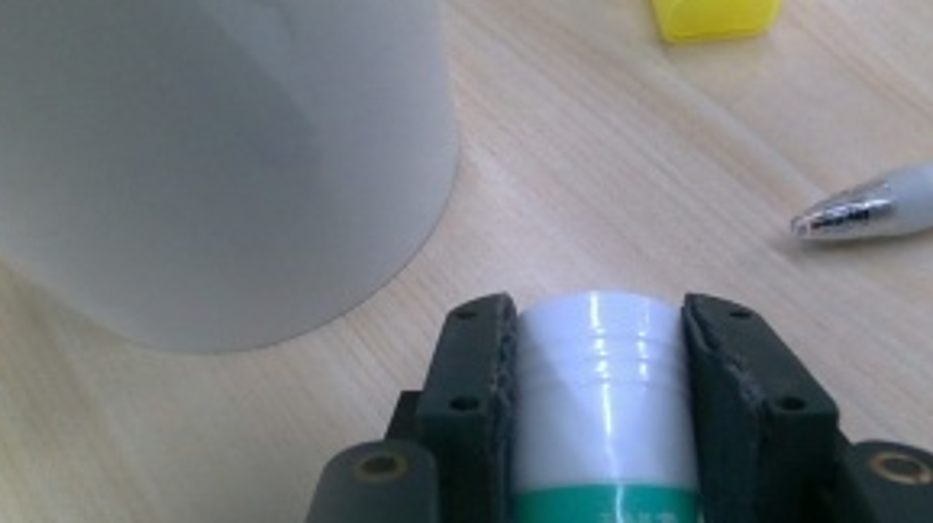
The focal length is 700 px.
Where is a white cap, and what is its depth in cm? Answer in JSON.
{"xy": [605, 401], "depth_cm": 8.3}
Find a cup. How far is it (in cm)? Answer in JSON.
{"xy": [153, 95], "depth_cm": 7.1}
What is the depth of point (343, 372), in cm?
11.8
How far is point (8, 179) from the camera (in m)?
0.075
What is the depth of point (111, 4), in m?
0.061
